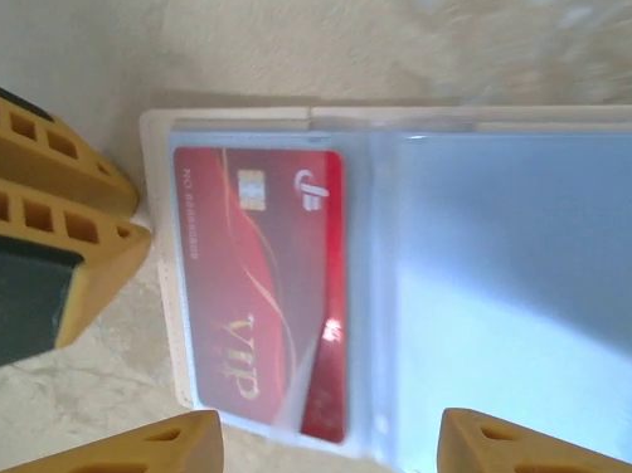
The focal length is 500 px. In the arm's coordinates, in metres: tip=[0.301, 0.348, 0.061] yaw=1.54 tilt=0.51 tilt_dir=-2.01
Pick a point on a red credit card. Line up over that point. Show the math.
Red credit card: pixel (262, 215)
Going straight down, the gripper lands at: (414, 334)
Error right in the image ≈ -0.042 m
Error up in the image ≈ 0.031 m
Image right, in the arm's axes = (cos(yaw), sin(yaw)) = (cos(1.54), sin(1.54)) = (0.031, 1.000)
Image up, in the arm's axes = (-sin(yaw), cos(yaw)) = (-1.000, 0.031)
Move = error right · image right + error up · image up = -0.042 · (0.031, 1.000) + 0.031 · (-1.000, 0.031) = (-0.032, -0.041) m
Goal = tip + move = (0.301, 0.348) + (-0.032, -0.041) = (0.269, 0.307) m
Distance to move = √((-0.032)² + (-0.041)²) = 0.052 m
Lined up before moving (within 0.02 m)? 0.052 ≥ 0.02, so no
